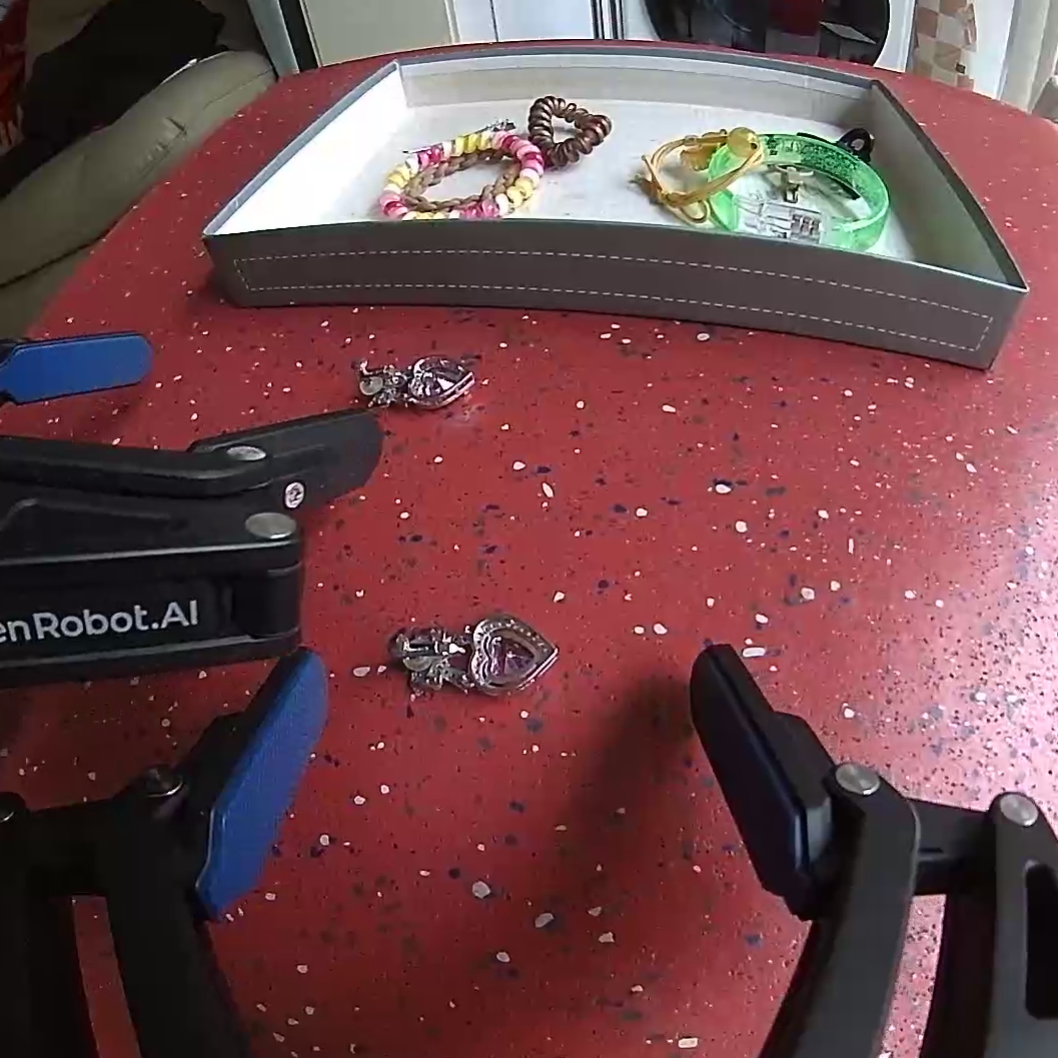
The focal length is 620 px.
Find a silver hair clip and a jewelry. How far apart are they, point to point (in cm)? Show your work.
Silver hair clip: pixel (430, 381), depth ≈ 17.8 cm
Jewelry: pixel (497, 657), depth ≈ 13.0 cm
Offset in the image plane ≈ 7.1 cm
Depth offset = 17.8 - 13.0 = 4.8 cm
Total distance = √(offset in the image plane² + depth offset²) = √(7.1² + 4.8²) = 8.6 cm
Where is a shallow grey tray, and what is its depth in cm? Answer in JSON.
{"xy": [302, 232], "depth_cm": 18.5}
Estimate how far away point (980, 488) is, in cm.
13.8
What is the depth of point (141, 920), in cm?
4.6
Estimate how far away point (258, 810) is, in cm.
7.7
